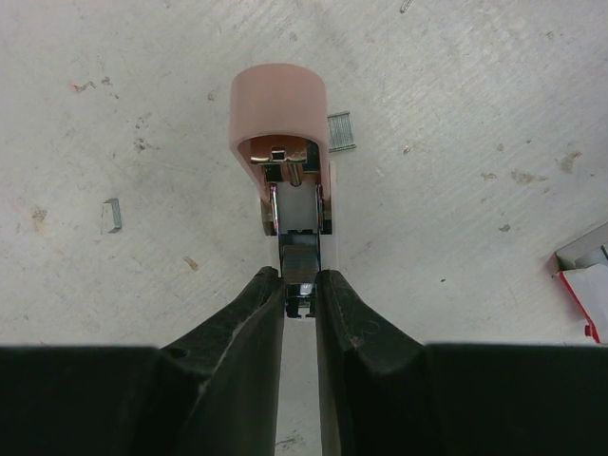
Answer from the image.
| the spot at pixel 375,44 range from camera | 14.3 cm |
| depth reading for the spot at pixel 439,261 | 16.6 cm |
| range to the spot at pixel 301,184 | 12.8 cm |
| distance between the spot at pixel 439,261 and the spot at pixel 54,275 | 16.3 cm |
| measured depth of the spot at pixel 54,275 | 17.8 cm |
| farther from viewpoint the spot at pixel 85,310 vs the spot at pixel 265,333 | The spot at pixel 85,310 |
